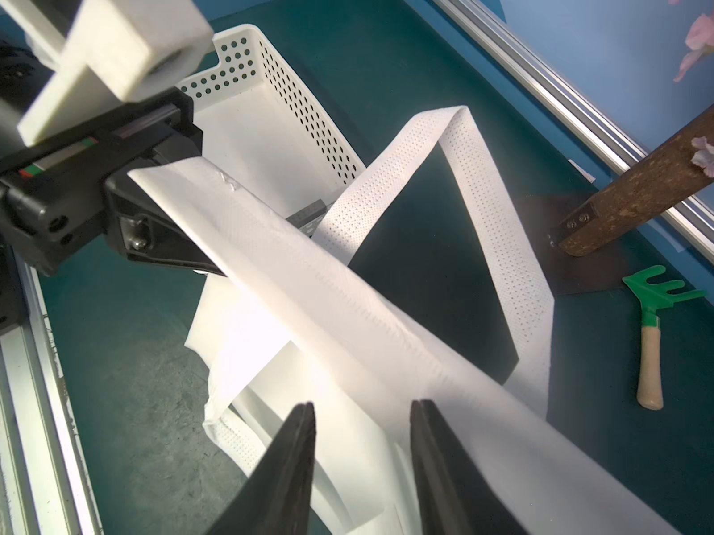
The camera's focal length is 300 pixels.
Input: ok so the spot at pixel (x=95, y=335) and the spot at pixel (x=60, y=239), which one is further away from the camera in this shot
Output: The spot at pixel (x=95, y=335).
Input: Give me the range from the camera to the spot at pixel (x=161, y=341). Round it.
Output: 35 centimetres.
Input: Between the spot at pixel (x=158, y=287) and the spot at pixel (x=497, y=32), which is further from where the shot was taken?
Output: The spot at pixel (x=497, y=32).
Input: Depth estimate for the spot at pixel (x=663, y=466), please. Round it.
Output: 34 centimetres.
Input: Roughly how far is the spot at pixel (x=95, y=335) from the spot at pixel (x=663, y=466) in the actual scene? Round it.
Output: 66 centimetres.
Input: Let me know the depth of the spot at pixel (x=104, y=317). Round it.
Output: 35 centimetres.
